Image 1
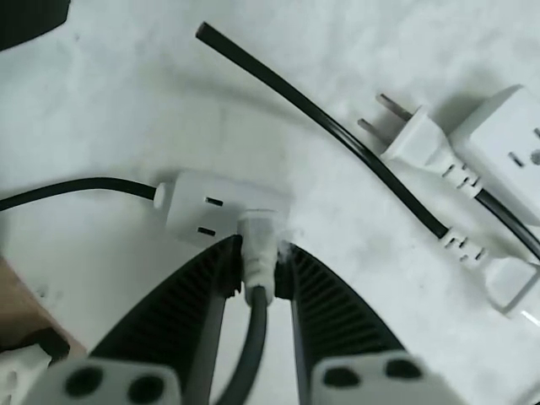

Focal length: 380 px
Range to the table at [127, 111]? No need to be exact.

roughly 0.16 m

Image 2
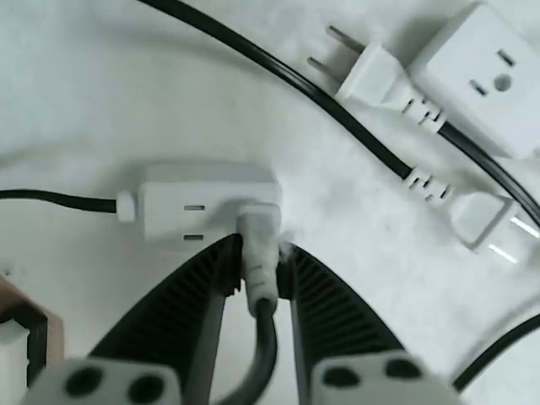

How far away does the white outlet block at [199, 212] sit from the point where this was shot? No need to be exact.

roughly 0.14 m

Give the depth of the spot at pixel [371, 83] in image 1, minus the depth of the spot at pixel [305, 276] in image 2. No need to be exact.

0.04 m

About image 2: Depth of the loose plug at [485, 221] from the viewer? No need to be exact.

roughly 0.14 m

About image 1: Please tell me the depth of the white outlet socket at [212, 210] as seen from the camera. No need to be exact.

roughly 0.16 m

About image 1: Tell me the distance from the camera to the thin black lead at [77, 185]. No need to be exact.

roughly 0.16 m

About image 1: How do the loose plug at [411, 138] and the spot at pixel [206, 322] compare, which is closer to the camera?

the spot at pixel [206, 322]

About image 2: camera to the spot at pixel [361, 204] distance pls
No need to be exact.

roughly 0.15 m

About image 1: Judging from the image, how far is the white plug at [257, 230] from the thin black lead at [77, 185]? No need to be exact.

roughly 0.09 m

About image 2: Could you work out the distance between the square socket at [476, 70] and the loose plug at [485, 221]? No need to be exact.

roughly 0.05 m

